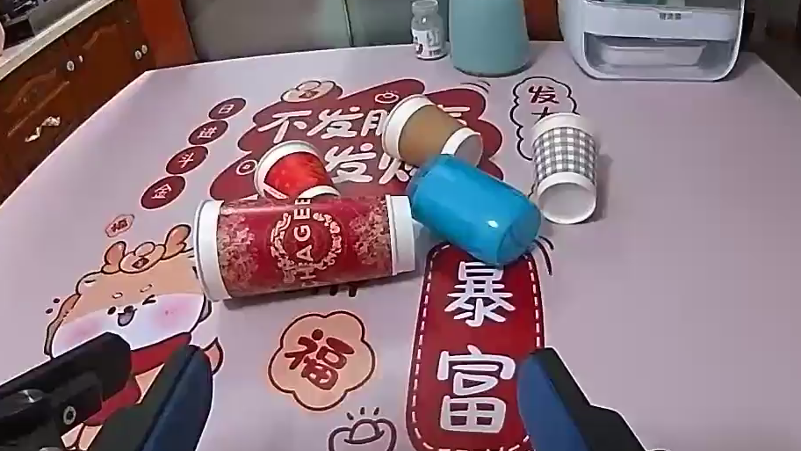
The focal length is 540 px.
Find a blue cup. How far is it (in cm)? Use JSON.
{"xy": [470, 208], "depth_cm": 43.6}
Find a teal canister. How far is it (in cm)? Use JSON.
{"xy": [489, 41], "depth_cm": 69.7}
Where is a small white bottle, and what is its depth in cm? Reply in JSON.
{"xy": [430, 46], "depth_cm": 79.0}
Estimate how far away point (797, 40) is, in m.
2.50
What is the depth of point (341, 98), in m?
0.74
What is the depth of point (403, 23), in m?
0.91
